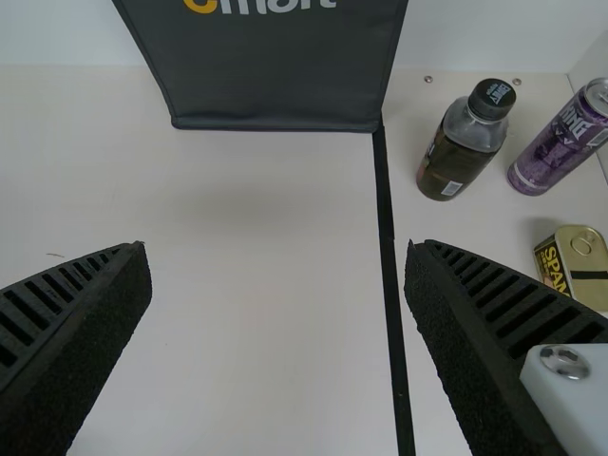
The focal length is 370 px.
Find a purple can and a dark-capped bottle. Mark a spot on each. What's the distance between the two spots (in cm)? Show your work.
Purple can: at (560, 137), depth ~ 41.2 cm
Dark-capped bottle: at (462, 147), depth ~ 39.5 cm
Difference in the image plane ~ 12.0 cm
Depth difference = 41.2 - 39.5 = 1.7 cm
Distance = sqrt(difference in the image plane**2 + depth difference**2) = sqrt(12.0**2 + 1.7**2) = 12.1 cm
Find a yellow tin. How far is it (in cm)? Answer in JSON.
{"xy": [579, 266], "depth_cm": 41.2}
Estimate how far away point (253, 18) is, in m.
0.386
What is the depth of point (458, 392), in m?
0.079
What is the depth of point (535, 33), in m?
0.543
